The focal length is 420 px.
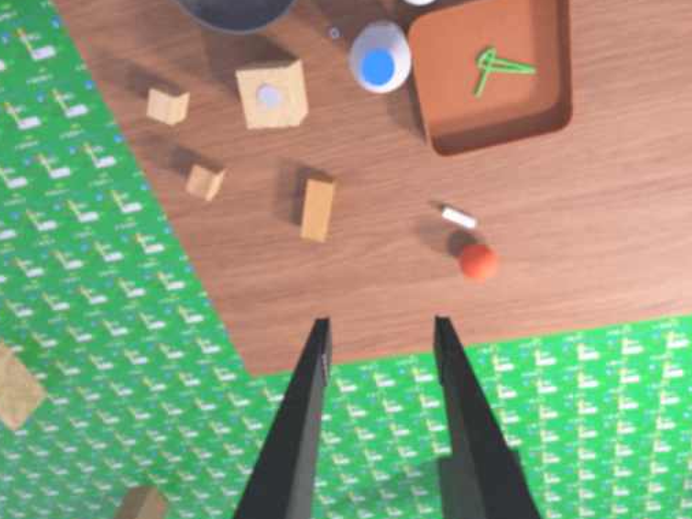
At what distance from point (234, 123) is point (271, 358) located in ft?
1.471

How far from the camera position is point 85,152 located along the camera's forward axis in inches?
62.40

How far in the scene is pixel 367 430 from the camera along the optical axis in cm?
230.7

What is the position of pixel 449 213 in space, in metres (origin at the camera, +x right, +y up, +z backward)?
(0.154, 0.068, -0.611)

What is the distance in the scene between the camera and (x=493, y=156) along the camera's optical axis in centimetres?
57.2

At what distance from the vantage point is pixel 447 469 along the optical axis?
7.552 feet

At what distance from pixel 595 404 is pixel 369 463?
1.250m

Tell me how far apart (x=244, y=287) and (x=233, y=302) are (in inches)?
1.63

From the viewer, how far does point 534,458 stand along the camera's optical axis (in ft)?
7.591

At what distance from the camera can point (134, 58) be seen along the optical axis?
552mm

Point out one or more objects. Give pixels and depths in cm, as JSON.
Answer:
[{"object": "tray", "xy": [502, 94], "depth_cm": 52.3}, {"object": "coin", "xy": [268, 96], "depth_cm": 48.9}, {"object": "bottle", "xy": [379, 59], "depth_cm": 35.5}, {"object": "block", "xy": [317, 206], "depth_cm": 61.5}]

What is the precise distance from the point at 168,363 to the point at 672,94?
221.0 centimetres

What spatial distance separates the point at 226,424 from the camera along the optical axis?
93.49 inches

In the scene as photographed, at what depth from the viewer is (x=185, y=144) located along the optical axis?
2.001ft

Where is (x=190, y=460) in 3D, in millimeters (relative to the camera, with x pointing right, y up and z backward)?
(-887, -1160, -2587)
